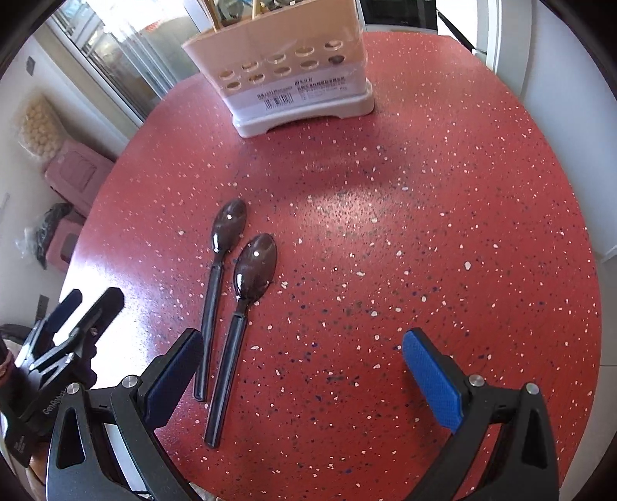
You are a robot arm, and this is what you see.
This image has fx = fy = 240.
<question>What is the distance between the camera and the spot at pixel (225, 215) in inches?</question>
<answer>7.3</answer>
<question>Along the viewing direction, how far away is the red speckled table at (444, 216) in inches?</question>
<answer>5.5</answer>
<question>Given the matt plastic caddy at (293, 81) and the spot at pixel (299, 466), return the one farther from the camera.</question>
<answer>matt plastic caddy at (293, 81)</answer>
